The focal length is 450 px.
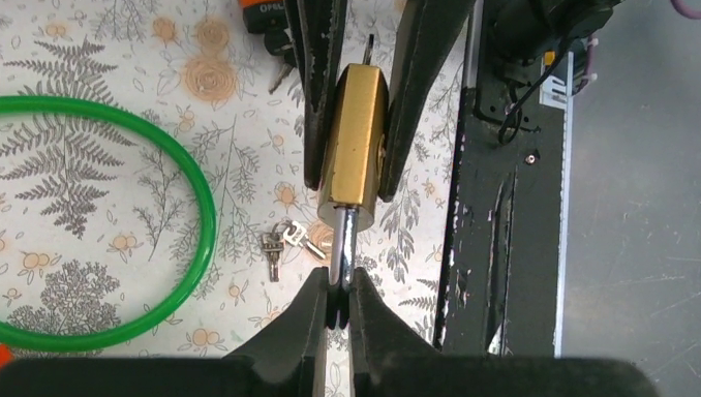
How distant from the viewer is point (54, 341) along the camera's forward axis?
0.987 ft

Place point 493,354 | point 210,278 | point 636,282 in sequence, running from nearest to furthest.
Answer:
point 210,278, point 493,354, point 636,282

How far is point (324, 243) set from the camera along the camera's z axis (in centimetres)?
38.1

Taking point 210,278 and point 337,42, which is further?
point 210,278

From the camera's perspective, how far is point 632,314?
1.500ft

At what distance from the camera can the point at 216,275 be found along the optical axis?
13.78 inches

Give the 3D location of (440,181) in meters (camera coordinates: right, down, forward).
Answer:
(0.086, -0.016, 0.426)

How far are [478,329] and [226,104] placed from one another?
0.986 ft

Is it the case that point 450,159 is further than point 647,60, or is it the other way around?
point 647,60

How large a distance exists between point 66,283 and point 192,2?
254mm

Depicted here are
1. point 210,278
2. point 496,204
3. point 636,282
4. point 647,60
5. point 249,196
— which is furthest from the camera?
point 647,60

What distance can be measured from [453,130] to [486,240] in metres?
0.11

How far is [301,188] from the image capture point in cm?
38.5

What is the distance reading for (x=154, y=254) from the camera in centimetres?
34.0

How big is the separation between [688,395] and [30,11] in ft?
2.33

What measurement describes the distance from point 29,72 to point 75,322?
19.4 cm

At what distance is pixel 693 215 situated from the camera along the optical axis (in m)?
0.51

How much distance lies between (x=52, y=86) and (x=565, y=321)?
1.628 ft

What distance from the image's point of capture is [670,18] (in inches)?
22.33

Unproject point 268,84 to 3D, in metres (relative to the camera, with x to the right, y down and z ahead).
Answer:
(-0.073, -0.100, 0.395)

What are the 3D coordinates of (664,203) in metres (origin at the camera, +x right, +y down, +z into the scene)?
(0.355, 0.005, 0.501)

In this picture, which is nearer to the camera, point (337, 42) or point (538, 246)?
point (337, 42)

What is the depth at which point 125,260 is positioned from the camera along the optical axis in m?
0.33
